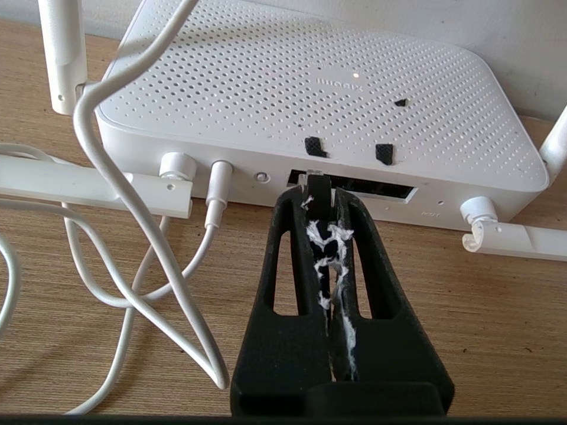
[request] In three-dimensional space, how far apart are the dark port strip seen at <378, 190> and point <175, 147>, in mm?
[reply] ~91 mm.
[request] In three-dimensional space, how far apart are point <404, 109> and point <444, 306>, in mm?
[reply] ~94 mm.
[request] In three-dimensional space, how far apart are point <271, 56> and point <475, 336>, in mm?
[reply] ~160 mm.
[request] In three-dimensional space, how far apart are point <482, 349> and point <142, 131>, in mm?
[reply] ~164 mm.
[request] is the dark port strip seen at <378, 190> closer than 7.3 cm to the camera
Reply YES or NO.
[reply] NO.
